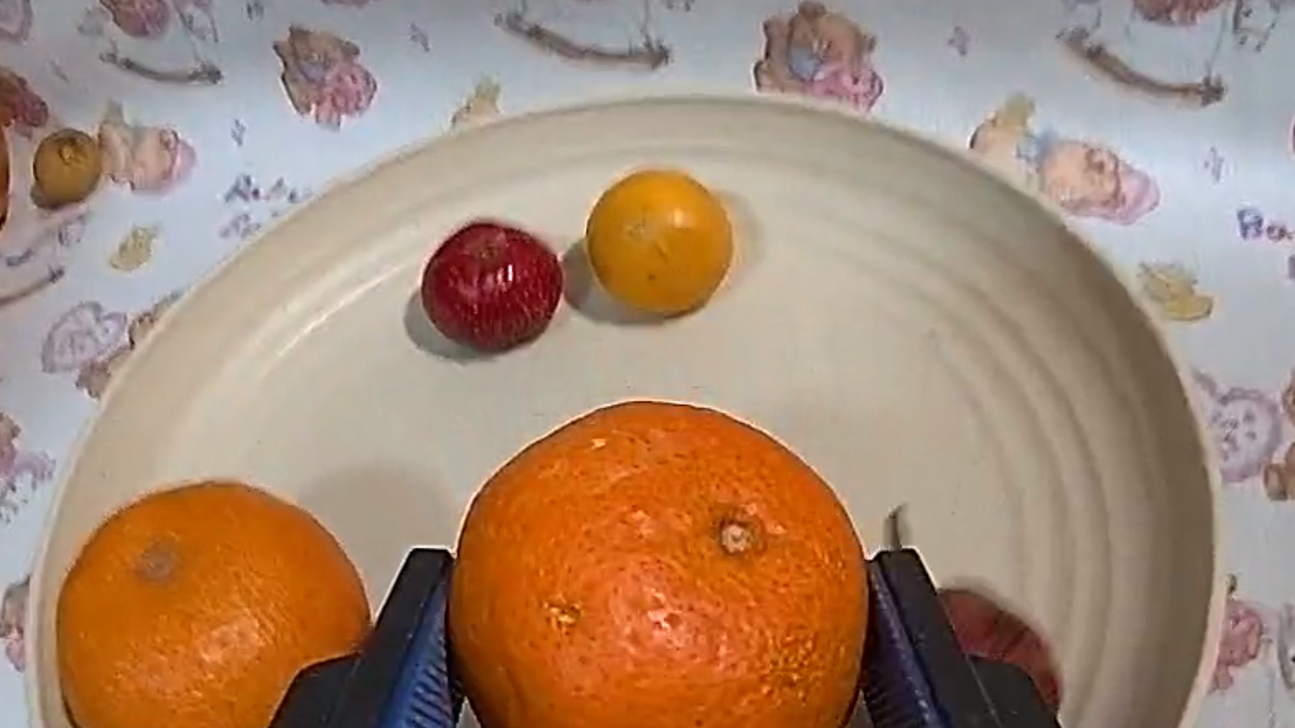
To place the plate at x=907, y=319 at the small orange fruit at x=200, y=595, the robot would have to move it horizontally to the left in the image.
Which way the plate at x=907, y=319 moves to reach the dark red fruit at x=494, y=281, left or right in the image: left.
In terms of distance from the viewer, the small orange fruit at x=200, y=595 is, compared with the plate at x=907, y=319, closer.
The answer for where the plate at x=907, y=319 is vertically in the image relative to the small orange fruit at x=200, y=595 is up.
